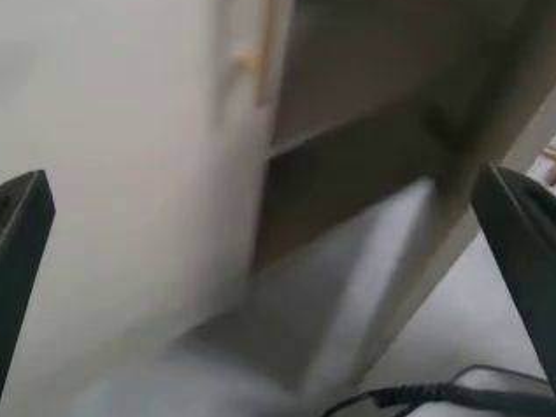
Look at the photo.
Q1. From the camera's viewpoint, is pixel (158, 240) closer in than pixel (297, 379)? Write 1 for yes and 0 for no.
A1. 1

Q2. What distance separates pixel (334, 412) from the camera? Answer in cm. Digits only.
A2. 73.0

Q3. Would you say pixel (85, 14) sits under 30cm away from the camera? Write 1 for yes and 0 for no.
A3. 0

